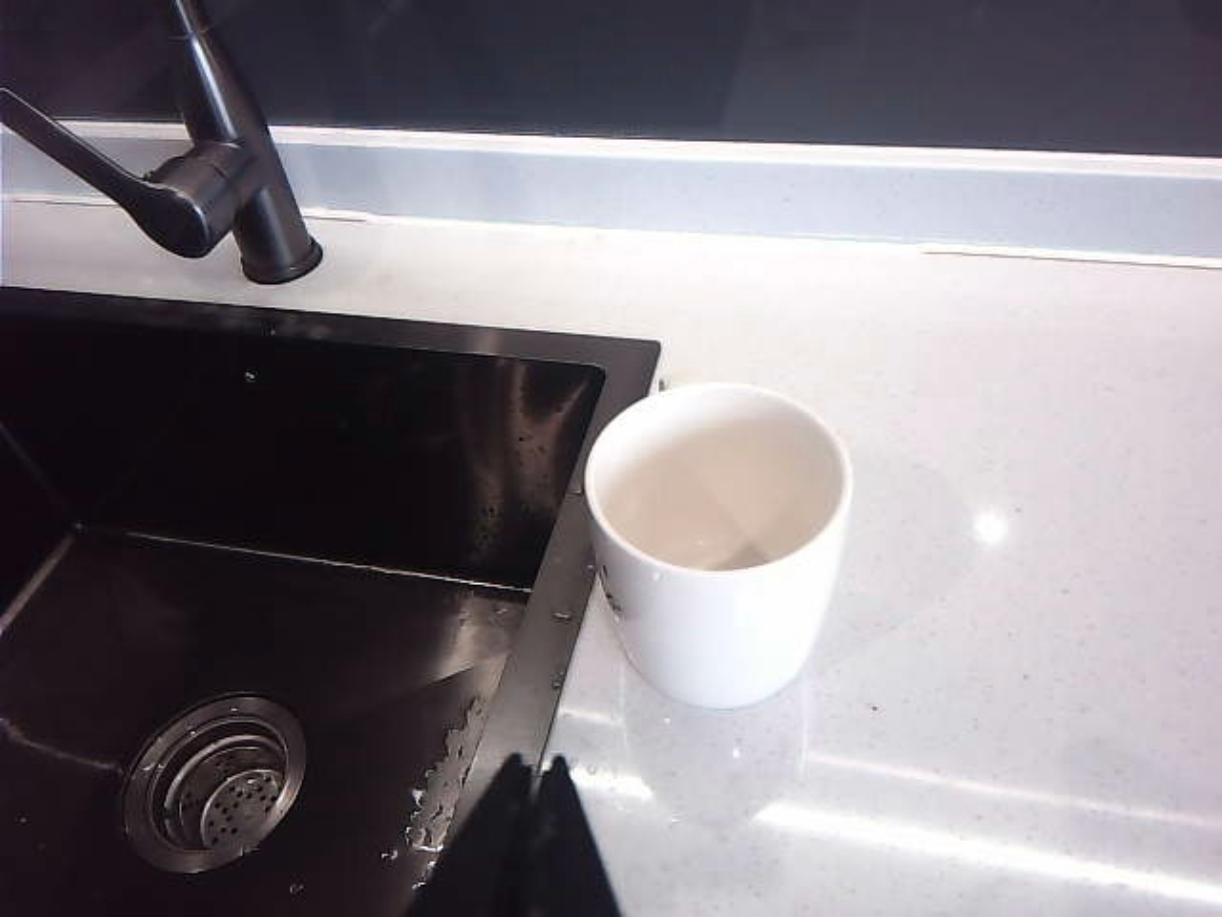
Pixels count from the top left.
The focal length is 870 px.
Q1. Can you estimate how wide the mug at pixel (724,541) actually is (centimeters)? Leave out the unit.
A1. 8

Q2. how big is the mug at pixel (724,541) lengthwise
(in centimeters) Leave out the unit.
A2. 12

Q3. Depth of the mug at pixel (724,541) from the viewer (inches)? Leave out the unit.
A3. 14

